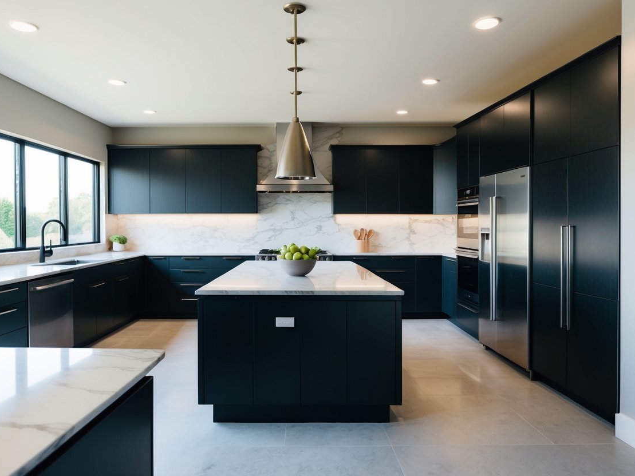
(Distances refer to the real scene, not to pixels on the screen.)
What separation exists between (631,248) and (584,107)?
1.02 m

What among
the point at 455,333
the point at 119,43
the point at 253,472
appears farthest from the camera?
the point at 455,333

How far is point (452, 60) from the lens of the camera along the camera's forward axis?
366 cm

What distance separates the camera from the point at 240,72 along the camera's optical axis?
3927 mm

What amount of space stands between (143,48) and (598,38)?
3.46 metres

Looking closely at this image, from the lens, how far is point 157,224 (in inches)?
244

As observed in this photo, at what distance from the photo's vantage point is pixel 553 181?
321 centimetres

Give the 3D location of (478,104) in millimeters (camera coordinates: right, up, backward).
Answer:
(1881, 1559, -5066)

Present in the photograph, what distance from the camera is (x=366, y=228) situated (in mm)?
6267

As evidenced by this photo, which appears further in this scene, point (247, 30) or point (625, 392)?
point (247, 30)

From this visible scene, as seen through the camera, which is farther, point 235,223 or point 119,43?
point 235,223

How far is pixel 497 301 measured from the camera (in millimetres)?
4032

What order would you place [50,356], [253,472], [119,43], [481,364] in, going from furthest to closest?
[481,364] > [119,43] > [253,472] > [50,356]

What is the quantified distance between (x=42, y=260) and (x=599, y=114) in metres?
4.85

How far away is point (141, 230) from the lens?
6200mm

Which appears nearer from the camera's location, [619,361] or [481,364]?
[619,361]

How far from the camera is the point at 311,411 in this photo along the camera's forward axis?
9.12 feet

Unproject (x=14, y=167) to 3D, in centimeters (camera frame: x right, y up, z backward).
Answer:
(-298, 69, -421)

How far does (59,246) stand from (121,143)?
1866 mm

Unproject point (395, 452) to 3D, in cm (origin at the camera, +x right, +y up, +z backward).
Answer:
(43, -119, -240)

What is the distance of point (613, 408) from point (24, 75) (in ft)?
17.1

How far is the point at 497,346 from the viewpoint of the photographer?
4.06 meters

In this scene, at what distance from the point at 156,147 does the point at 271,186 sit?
1.68 metres
